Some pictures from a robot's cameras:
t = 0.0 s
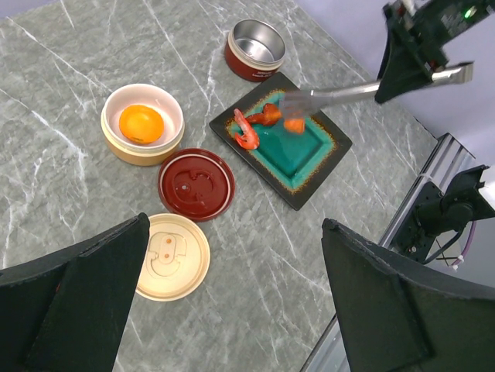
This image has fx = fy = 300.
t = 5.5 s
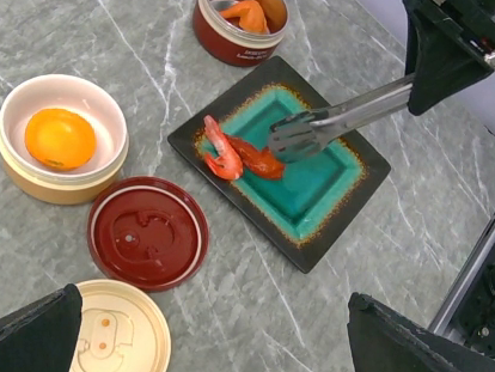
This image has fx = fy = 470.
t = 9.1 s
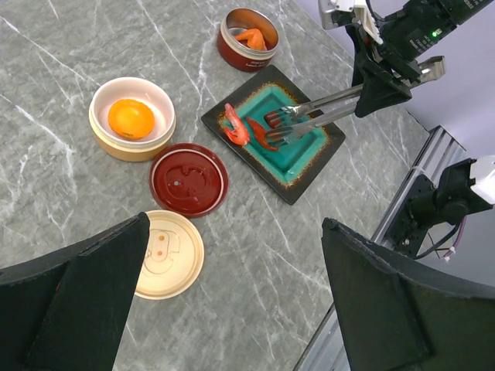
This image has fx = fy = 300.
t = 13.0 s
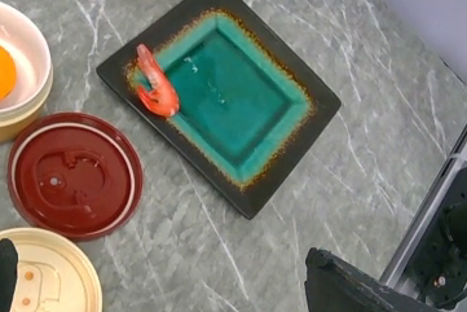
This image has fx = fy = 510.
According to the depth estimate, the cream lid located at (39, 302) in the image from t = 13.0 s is 40.3 cm from the camera.
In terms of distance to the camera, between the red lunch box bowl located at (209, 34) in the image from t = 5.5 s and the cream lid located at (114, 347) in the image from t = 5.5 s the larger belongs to the red lunch box bowl.
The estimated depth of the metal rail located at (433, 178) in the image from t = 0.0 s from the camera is 67.4 cm.
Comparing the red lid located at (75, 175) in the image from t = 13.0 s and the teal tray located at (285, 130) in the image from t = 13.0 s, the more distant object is the teal tray.
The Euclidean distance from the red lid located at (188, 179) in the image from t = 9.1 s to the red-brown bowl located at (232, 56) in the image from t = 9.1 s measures 25.8 cm.
